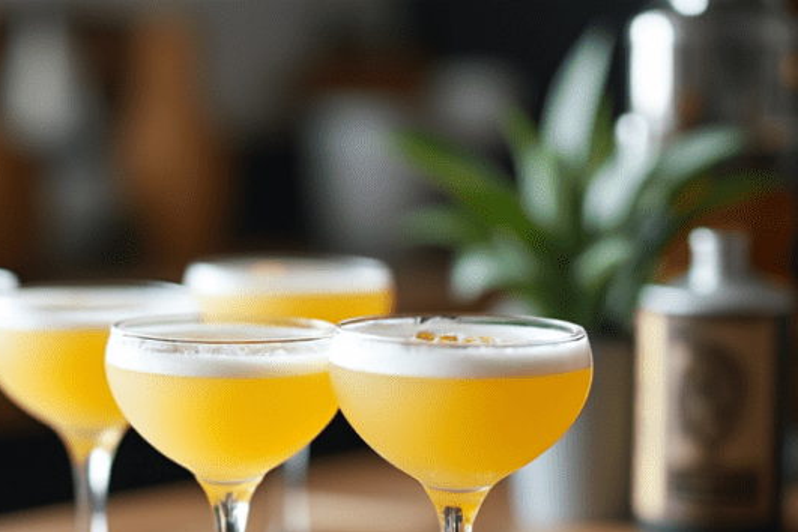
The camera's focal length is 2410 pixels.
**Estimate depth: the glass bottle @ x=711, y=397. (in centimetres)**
around 108.3 cm

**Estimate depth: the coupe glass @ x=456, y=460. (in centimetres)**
around 84.0 cm

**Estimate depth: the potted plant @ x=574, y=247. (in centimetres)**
around 115.7 cm

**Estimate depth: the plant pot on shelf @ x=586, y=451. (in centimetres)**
around 114.7 cm

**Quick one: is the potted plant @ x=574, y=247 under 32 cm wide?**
yes

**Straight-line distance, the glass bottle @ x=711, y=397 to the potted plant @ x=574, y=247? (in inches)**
around 4.6 in

